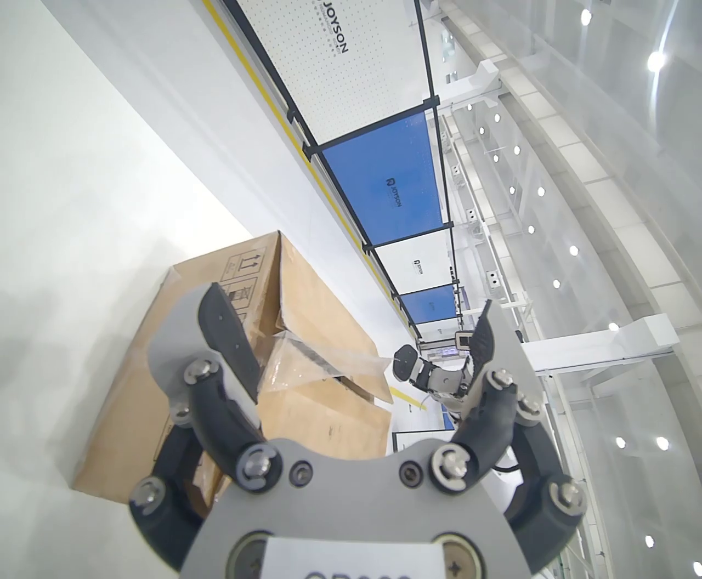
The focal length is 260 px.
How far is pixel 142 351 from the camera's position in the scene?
246 millimetres

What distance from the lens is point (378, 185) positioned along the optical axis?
7.983 feet

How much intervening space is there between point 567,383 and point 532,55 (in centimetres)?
669.4

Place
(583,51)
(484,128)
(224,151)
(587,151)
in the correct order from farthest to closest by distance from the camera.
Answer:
1. (484,128)
2. (587,151)
3. (583,51)
4. (224,151)

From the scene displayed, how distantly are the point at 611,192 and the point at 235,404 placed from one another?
20.014 ft

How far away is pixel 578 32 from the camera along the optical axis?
11.612 ft

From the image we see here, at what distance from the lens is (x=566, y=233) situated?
4.933 meters

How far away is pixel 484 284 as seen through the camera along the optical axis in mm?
5780

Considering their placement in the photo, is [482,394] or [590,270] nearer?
[482,394]

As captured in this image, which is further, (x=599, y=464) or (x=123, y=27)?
(x=599, y=464)

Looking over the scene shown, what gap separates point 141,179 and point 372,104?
2.013 meters

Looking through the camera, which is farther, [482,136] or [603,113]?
[482,136]

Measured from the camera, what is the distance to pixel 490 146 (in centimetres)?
637.0

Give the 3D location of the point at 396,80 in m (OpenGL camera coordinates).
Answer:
(0.280, 1.438, -1.738)

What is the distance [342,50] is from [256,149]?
846 mm

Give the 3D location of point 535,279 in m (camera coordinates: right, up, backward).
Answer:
(4.008, 0.224, -5.740)

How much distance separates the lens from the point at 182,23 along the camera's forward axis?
1.125 m

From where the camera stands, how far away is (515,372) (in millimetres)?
84

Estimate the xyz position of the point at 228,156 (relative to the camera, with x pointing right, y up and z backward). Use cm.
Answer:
(-63.6, 67.1, -128.4)

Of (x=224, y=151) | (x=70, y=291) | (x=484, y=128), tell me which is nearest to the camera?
(x=70, y=291)

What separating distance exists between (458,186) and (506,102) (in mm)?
2007

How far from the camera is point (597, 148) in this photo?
4.129 metres

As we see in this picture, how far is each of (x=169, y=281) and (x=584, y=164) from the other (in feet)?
20.292
